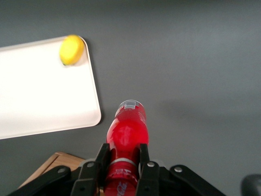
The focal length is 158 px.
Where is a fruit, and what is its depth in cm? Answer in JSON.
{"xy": [71, 49], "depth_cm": 40.9}
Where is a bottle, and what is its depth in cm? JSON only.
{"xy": [126, 136], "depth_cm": 16.6}
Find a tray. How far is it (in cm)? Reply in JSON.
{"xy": [49, 102], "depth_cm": 48.5}
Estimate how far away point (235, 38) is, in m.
0.442
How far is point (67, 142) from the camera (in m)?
0.508
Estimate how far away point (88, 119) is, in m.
0.492
